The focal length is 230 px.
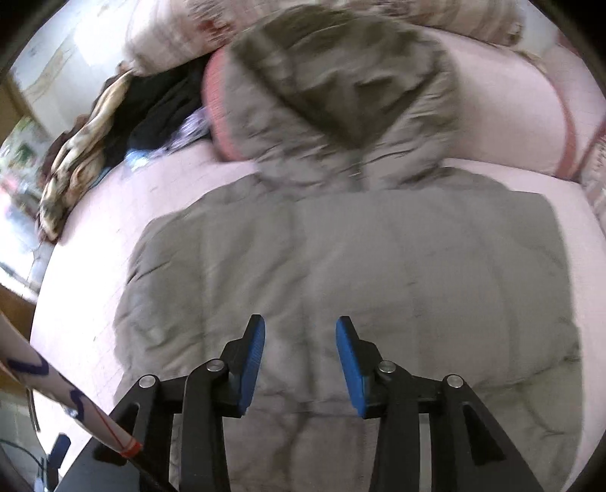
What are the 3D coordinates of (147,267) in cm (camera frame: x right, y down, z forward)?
(-15.8, 0.6, 20.4)

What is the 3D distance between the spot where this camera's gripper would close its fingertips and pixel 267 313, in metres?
0.08

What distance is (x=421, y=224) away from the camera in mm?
219

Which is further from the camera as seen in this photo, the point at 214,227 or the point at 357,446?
the point at 214,227

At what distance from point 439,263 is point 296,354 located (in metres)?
0.16

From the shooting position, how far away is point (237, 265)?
226mm

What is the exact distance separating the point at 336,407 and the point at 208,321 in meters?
0.14

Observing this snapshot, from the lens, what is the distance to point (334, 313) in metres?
0.19

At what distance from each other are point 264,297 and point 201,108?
1.440ft

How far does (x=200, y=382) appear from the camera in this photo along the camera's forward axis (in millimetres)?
64

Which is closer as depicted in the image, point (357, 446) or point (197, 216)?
point (357, 446)

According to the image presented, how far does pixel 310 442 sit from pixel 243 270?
16.8 centimetres

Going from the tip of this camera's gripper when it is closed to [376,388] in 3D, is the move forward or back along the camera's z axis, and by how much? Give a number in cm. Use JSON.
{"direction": "back", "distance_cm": 6.2}

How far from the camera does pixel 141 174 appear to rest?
387 mm

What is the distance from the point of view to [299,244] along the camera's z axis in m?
0.23

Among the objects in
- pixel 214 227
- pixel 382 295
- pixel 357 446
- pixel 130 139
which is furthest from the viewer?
pixel 130 139

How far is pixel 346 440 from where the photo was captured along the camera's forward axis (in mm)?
138

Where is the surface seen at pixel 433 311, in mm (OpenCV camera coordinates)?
(119, 45, 180)

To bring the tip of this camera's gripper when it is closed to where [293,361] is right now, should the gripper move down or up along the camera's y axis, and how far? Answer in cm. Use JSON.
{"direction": "down", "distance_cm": 4.6}

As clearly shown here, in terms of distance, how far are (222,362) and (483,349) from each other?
21.0 centimetres

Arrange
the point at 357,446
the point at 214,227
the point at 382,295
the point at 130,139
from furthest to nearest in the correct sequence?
the point at 130,139, the point at 214,227, the point at 382,295, the point at 357,446

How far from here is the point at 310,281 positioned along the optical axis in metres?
0.21

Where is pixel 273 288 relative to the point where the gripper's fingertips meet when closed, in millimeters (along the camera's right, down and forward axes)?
(-25, -11, 81)

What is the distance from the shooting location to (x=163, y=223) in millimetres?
230

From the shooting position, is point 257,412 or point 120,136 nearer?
point 257,412

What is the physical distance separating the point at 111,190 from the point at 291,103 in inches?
17.98

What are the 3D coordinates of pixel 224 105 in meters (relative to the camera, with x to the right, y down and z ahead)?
(-0.098, -0.201, 0.239)
